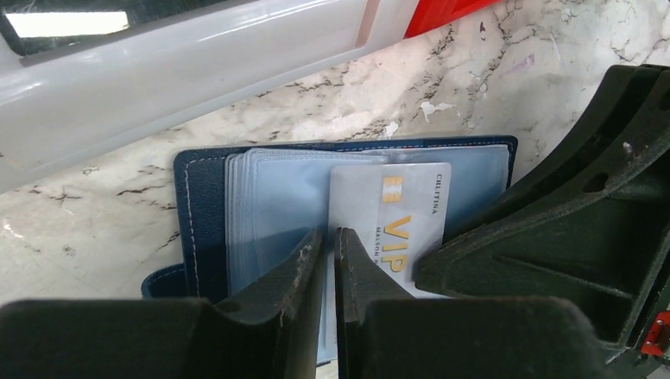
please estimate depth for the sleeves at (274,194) About 0.140 meters.
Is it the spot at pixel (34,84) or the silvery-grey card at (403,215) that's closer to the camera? The spot at pixel (34,84).
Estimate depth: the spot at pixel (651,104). About 0.120 meters.
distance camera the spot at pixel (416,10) About 0.107 meters.
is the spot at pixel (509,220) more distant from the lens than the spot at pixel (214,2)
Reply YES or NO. YES.
